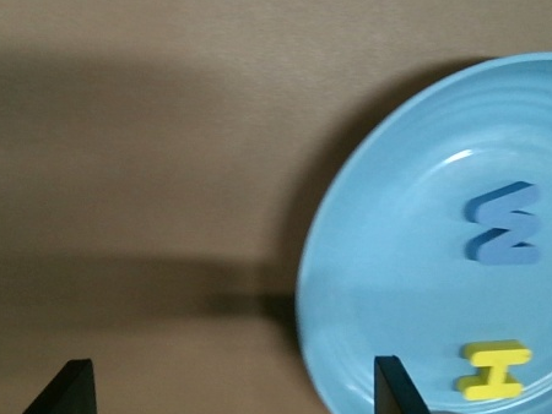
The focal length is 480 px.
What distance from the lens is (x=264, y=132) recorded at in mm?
198

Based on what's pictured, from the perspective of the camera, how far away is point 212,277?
212mm

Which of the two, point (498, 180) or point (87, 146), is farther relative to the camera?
point (498, 180)

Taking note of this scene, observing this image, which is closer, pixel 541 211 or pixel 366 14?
pixel 366 14

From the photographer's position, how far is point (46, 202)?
0.19 m

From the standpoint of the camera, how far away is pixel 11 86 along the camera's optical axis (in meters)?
0.18

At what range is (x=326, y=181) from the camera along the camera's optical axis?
0.21 m

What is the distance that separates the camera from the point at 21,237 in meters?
0.19

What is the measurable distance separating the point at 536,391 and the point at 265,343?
144 millimetres

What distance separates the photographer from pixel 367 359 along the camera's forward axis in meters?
0.23

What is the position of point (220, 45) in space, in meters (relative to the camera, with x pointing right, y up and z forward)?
(-0.022, 0.064, 0.186)

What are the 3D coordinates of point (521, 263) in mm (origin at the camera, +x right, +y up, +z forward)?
(114, -26, 222)

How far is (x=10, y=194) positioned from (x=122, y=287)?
0.06m

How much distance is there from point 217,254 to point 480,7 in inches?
6.07

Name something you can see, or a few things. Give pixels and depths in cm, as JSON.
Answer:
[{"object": "blue plate", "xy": [387, 227], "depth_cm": 21.3}]

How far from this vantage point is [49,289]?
0.663 feet

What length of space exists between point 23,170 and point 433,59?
17.6 centimetres
